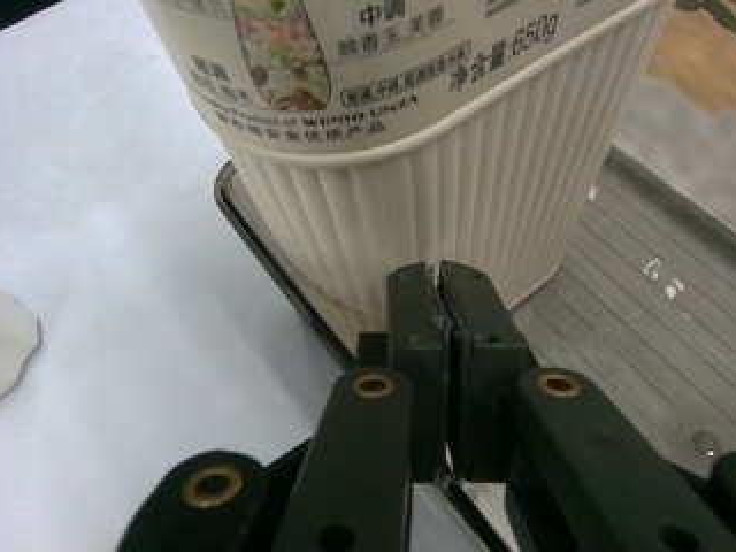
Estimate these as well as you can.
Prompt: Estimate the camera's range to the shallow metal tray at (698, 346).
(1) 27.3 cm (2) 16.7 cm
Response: 2

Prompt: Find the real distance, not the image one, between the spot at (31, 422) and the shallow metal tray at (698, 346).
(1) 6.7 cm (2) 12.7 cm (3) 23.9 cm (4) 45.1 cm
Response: 3

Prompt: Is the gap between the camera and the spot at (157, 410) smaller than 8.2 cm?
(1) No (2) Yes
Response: 1

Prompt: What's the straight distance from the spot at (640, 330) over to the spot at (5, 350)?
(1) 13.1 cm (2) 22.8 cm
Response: 2

